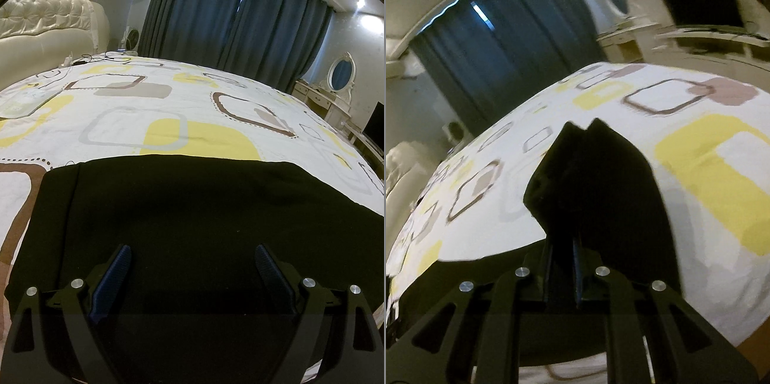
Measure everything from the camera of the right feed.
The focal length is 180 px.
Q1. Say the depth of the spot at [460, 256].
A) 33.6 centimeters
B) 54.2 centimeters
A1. A)

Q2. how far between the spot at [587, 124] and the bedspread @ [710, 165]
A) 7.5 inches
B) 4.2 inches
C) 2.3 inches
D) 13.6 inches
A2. D)

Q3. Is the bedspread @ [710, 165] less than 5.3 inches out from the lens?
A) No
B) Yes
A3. A)

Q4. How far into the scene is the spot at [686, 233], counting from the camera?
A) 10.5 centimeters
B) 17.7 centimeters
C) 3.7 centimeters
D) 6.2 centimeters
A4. B)

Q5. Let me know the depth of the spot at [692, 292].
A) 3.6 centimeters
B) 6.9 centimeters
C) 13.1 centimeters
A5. C)

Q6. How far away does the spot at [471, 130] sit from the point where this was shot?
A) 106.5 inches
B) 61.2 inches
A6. A)

